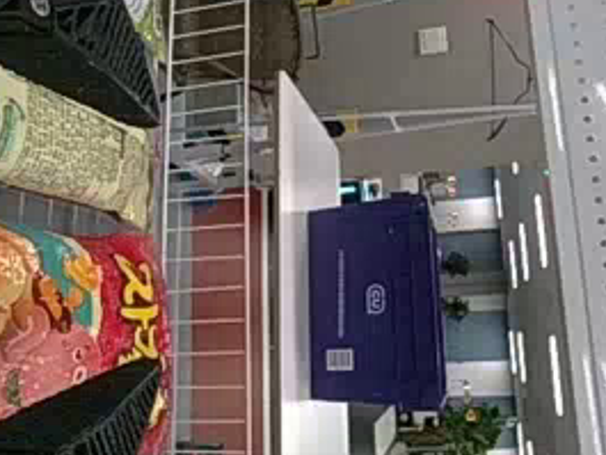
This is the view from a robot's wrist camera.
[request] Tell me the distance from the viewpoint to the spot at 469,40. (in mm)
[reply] 2134
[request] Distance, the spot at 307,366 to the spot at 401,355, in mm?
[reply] 241
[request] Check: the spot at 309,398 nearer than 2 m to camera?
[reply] yep
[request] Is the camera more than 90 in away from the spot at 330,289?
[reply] nope
